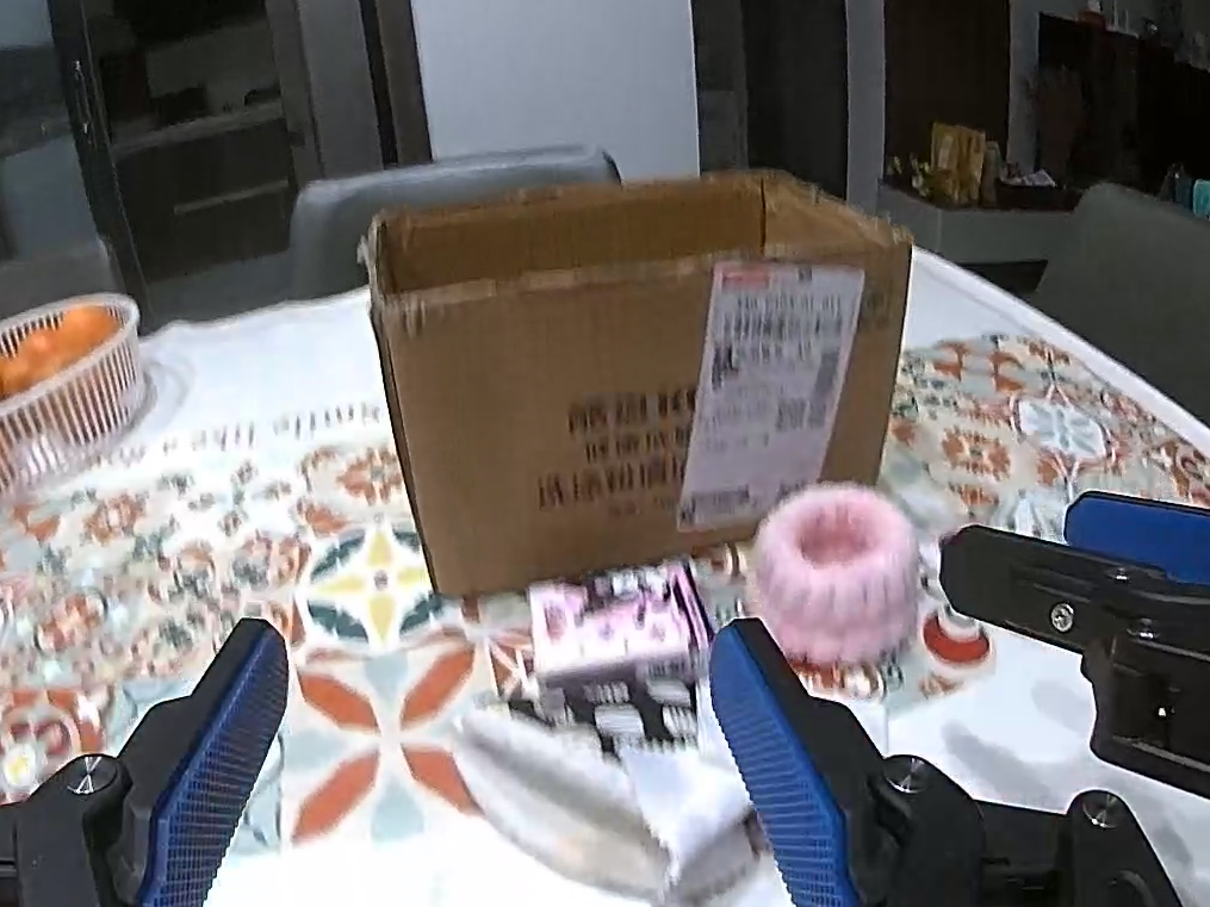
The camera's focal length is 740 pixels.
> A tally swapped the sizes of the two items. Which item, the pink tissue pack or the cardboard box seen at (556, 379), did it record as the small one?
the cardboard box
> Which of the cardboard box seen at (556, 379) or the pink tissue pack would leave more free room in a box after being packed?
the pink tissue pack
